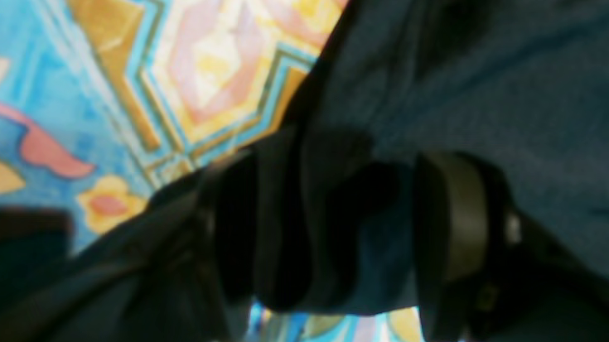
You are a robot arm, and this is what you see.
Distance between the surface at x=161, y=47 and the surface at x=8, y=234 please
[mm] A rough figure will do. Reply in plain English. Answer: 50 mm or so.
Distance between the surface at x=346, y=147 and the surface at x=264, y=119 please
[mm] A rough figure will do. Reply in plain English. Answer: 21 mm or so.
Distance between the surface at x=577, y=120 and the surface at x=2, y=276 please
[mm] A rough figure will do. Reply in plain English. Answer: 167 mm or so.
